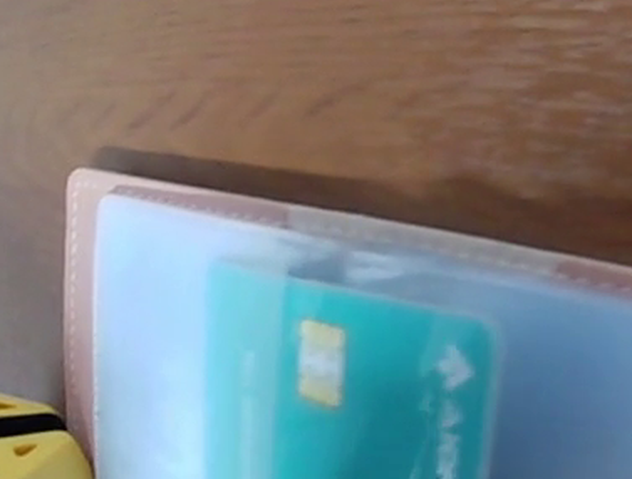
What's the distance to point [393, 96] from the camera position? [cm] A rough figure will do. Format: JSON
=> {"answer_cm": 11}
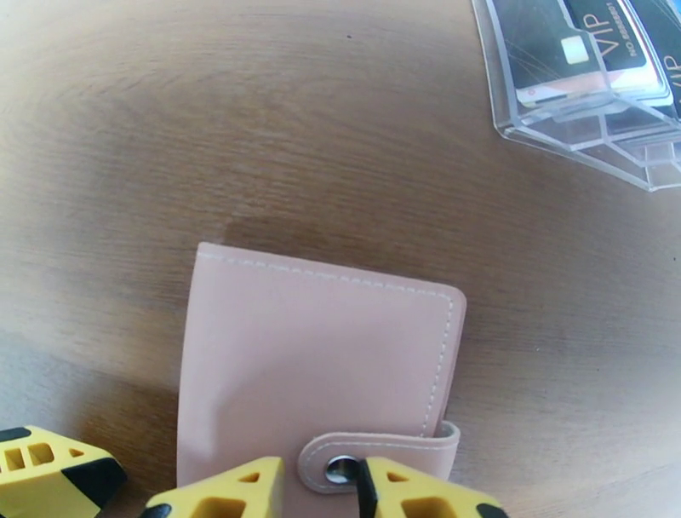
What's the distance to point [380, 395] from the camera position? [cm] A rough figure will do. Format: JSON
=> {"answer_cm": 9}
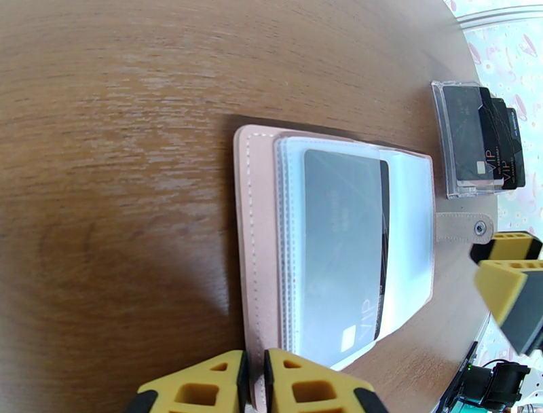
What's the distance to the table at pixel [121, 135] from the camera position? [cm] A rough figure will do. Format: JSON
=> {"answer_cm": 7}
